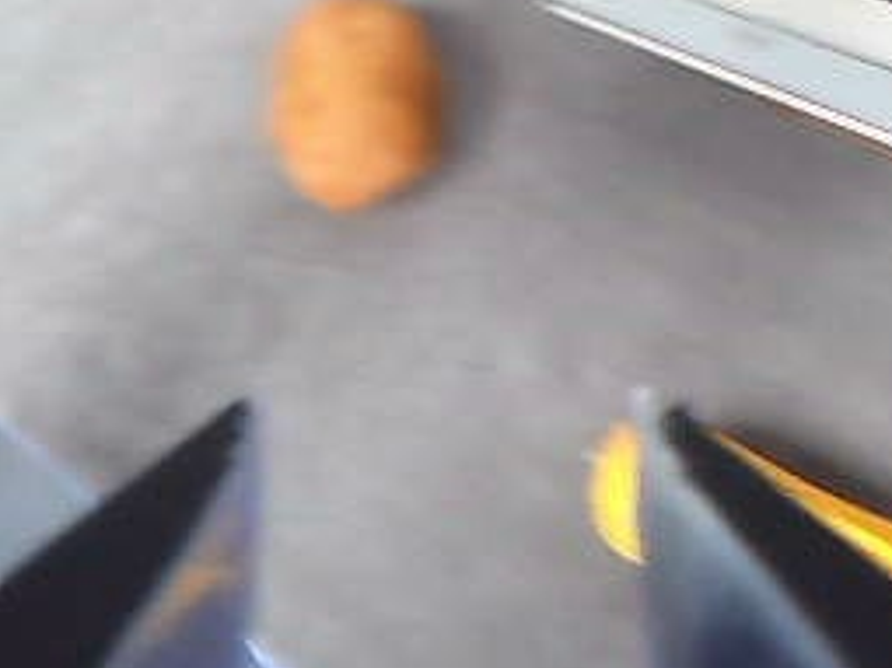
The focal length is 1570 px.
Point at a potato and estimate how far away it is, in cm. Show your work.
Location: (358, 99)
Edge pixels: (269, 92), (457, 116)
Size in the image = sqrt((457 - 269)^2 + (116 - 92)^2) = 190 px
True size: about 7.1 cm
Depth = focal length * true size / size in the image = 1570 * 7.1 / 190 = 58.7 cm
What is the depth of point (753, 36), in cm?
48.7
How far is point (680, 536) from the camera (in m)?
0.116
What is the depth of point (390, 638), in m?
0.521
